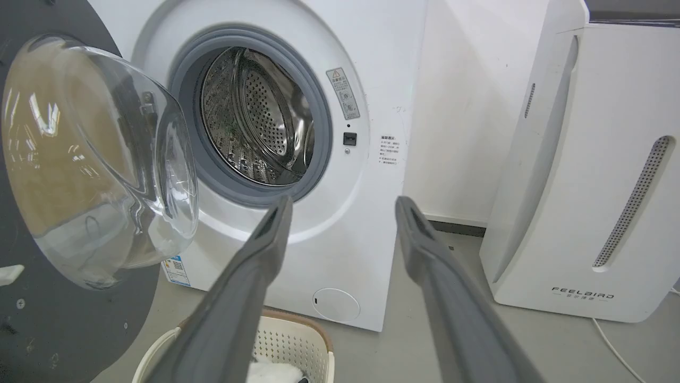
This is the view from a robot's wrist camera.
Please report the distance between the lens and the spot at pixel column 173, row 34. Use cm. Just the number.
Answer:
44.6
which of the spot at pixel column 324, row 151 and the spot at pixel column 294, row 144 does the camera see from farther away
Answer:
spot at pixel column 294, row 144
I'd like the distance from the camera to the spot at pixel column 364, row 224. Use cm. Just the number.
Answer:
48.9
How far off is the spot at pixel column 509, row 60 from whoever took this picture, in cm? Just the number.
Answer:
73.5
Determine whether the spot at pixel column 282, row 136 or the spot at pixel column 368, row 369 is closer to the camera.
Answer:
spot at pixel column 368, row 369
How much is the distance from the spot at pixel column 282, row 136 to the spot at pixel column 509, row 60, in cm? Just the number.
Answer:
72.2
